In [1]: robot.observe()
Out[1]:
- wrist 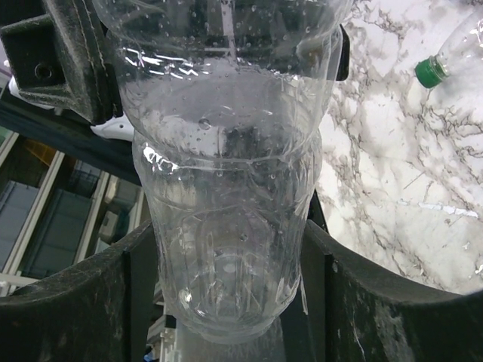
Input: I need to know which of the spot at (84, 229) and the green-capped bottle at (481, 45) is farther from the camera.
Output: The spot at (84, 229)
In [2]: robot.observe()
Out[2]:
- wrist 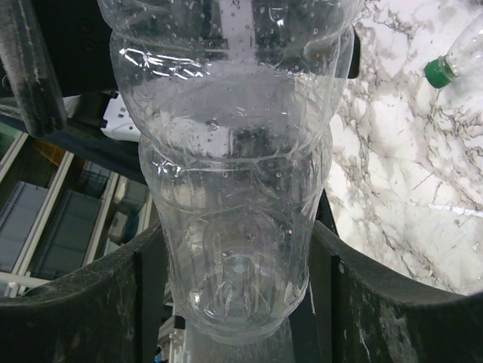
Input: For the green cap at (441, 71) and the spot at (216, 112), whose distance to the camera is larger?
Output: The green cap at (441, 71)
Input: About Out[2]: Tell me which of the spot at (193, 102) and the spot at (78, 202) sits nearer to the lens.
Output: The spot at (193, 102)
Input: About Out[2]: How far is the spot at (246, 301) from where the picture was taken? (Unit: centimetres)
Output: About 12.1 cm
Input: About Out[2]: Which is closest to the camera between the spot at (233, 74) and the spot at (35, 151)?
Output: The spot at (233, 74)
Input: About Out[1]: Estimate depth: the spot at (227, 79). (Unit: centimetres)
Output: About 9.0 cm
